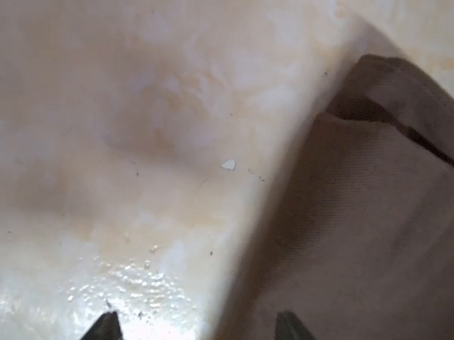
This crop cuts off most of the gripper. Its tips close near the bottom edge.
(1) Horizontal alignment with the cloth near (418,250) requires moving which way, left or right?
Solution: right
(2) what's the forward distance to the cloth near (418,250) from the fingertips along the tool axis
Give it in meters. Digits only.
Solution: 0.048
